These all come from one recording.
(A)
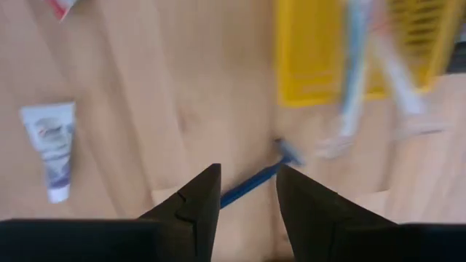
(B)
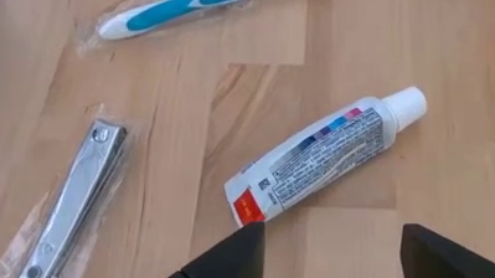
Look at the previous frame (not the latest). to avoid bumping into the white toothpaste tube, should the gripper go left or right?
right
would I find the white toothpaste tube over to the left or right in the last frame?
right
